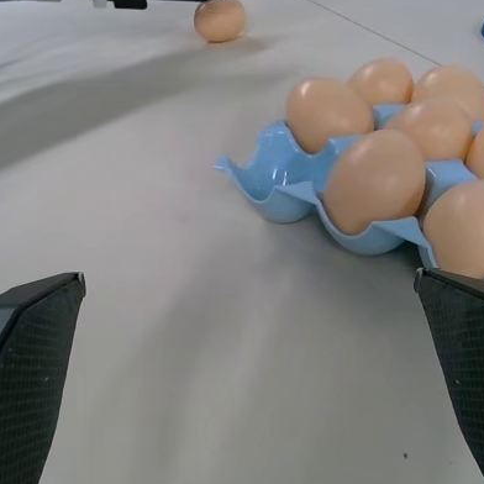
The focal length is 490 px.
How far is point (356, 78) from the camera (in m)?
0.306
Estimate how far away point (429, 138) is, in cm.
24.5
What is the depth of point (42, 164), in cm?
32.5
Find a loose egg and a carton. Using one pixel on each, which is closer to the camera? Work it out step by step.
Loose egg: pixel (219, 20), depth ≈ 45.8 cm
Carton: pixel (264, 188), depth ≈ 26.2 cm
Depths: 26.2 < 45.8
Closer: carton
